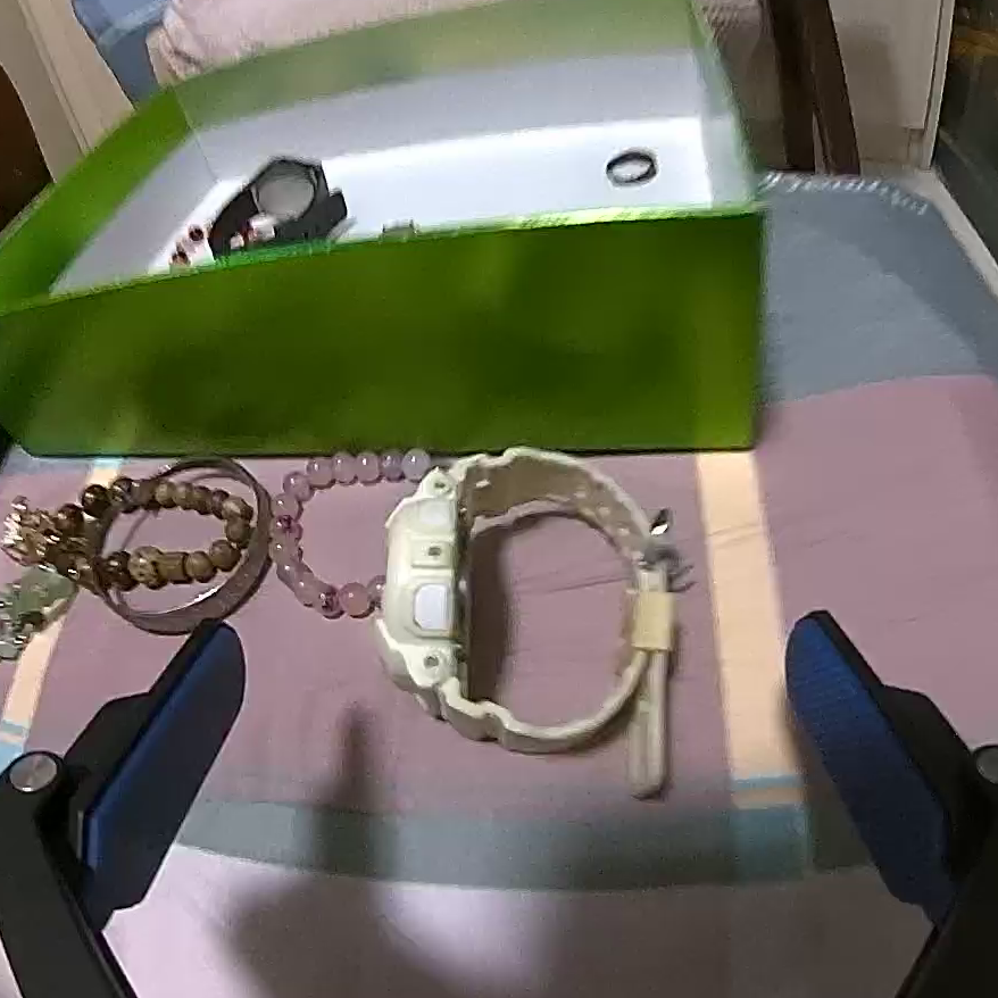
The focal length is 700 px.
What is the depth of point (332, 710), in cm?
15.3
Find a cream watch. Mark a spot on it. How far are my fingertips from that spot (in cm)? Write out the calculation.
Where the fingertips would meet: at (527, 623), depth ≈ 12.9 cm
Cream watch: at (420, 623), depth ≈ 12.4 cm
Ahead = object depth − fingertip depth = 12.4 − 12.9 = -0.5 cm
Right of the fingertips ≈ -2.0 cm
Down from the fingertips ≈ -0.1 cm
Distance = √(ahead² + right² + down²) = √((-0.5)² + (-2.0)² + (-0.1)²) = 2.1 cm
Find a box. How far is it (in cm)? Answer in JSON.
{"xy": [597, 325], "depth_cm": 15.2}
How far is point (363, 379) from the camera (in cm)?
17.5
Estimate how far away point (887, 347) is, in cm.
18.7
